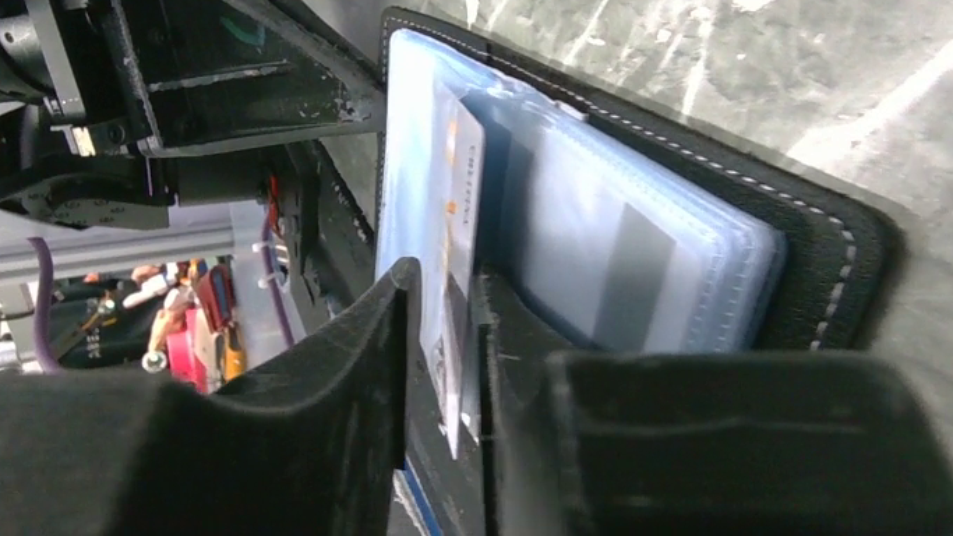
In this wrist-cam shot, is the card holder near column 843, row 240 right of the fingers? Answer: Yep.
